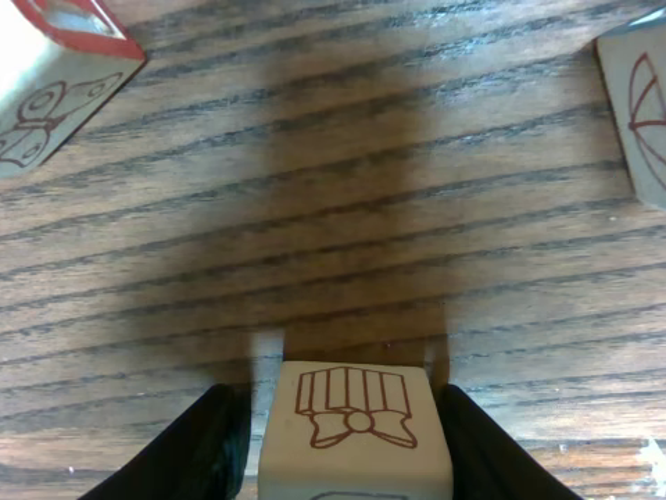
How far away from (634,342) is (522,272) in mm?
29

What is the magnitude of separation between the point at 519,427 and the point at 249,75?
9.2 centimetres

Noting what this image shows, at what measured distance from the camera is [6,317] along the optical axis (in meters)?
0.094

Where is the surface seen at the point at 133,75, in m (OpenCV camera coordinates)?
(-0.035, -0.031, 0.078)

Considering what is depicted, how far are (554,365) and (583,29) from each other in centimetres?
6.4

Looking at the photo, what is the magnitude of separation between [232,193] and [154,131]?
1.8 cm

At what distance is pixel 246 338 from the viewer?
9.5cm

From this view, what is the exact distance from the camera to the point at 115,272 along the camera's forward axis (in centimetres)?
9.0

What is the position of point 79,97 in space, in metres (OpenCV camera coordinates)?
(-0.039, -0.023, 0.069)

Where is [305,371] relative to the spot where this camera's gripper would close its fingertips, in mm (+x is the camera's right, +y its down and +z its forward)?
(-3, -9, -4)

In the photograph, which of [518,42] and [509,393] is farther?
[509,393]

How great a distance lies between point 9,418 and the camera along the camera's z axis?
0.103 meters

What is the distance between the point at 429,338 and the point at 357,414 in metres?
0.023

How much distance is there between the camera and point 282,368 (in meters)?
0.092

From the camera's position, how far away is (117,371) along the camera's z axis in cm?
9.8

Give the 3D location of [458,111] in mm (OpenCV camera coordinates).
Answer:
(22, -24, 79)

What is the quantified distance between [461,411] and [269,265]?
4.4 cm

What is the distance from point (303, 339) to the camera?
0.094 meters

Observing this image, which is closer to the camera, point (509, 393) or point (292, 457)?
point (292, 457)

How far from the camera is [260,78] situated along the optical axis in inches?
3.07

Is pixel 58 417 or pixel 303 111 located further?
pixel 58 417

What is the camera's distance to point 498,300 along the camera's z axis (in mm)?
90

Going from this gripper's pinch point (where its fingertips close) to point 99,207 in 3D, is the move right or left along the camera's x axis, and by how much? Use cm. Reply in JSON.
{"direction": "left", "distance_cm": 4.3}

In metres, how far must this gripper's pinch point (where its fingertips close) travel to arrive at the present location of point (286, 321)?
0.021
